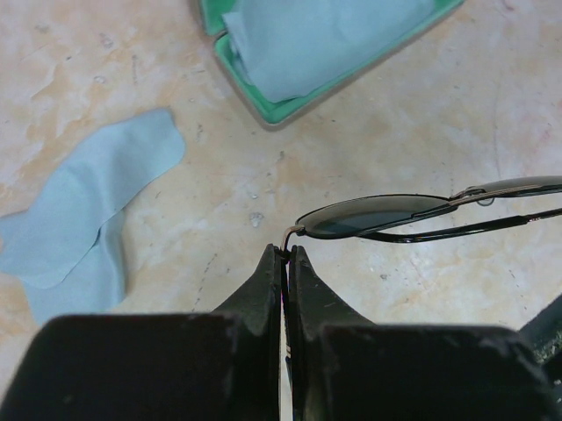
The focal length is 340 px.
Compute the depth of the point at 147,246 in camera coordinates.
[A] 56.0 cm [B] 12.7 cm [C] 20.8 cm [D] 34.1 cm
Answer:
[C] 20.8 cm
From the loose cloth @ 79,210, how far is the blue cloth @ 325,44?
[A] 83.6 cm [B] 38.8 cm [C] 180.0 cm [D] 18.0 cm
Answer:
[D] 18.0 cm
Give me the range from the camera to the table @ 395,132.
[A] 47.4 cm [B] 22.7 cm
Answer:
[B] 22.7 cm
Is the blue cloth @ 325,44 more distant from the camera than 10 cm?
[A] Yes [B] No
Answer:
[A] Yes
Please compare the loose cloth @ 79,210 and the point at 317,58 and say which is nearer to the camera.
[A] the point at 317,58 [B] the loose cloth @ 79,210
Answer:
[B] the loose cloth @ 79,210
